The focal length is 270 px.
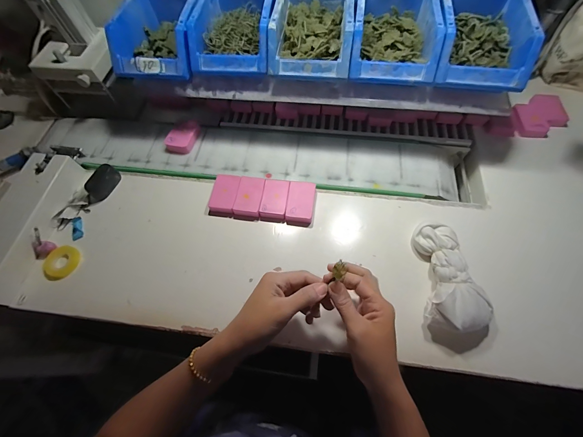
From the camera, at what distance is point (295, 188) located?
46.6 cm

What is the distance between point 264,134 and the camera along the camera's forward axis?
1.784 feet

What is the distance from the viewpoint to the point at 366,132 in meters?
0.54

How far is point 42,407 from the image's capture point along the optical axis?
97.8 centimetres

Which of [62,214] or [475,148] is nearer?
[62,214]

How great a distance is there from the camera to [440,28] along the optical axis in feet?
1.24

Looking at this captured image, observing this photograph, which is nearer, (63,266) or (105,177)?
(63,266)

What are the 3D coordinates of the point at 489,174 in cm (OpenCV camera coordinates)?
(36.2, -8.1, 49.5)

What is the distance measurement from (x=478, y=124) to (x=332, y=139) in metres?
0.30

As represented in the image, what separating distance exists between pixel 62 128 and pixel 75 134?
1.57 inches

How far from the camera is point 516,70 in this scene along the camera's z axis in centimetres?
38.3

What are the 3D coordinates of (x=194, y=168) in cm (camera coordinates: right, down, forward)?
(-18.2, -9.4, 50.8)

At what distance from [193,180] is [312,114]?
27.7cm

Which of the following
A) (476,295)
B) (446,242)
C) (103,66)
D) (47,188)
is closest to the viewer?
(476,295)

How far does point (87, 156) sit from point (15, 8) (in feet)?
2.28

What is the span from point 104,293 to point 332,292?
0.36m

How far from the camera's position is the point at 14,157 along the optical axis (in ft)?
1.70

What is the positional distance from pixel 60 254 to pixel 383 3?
26.73 inches

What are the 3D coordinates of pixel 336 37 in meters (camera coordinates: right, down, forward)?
(0.071, -0.283, 0.423)

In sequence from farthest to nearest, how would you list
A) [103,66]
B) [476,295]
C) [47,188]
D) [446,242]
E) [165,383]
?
1. [103,66]
2. [47,188]
3. [446,242]
4. [476,295]
5. [165,383]

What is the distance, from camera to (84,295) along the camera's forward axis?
1.389ft

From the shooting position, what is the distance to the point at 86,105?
57.5 cm
